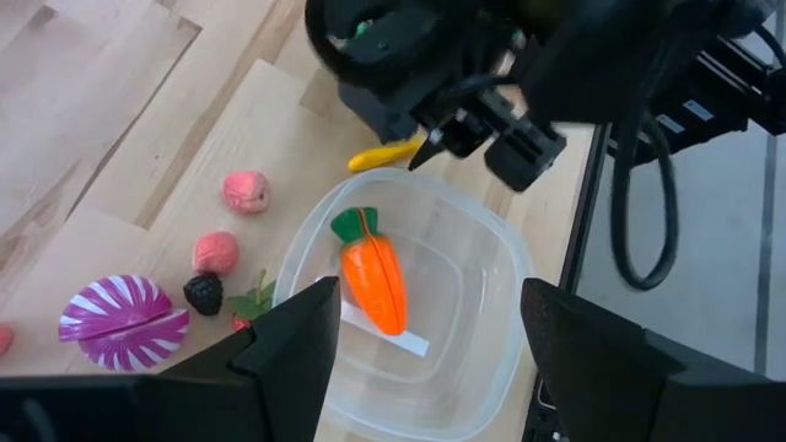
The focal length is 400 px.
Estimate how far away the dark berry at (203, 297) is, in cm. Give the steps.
True size: about 2.6 cm
Edges: (203, 273), (203, 314)
Size in the image = 314 - 273 = 41 px
Distance = focal length * true size / size in the image = 400 * 2.6 / 41 = 25.4 cm
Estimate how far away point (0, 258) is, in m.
0.233
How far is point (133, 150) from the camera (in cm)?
26.8
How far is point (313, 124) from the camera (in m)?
0.317
